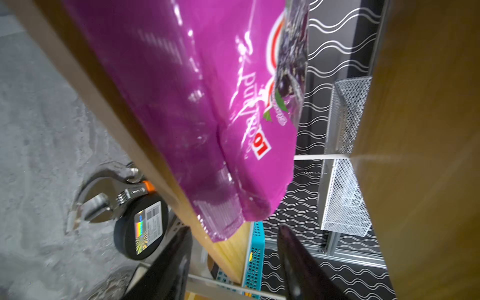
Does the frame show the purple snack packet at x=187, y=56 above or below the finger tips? In the frame, the purple snack packet at x=187, y=56 is above the finger tips.
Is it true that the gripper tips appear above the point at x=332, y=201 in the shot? No.
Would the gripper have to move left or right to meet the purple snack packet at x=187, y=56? Left, no doubt.
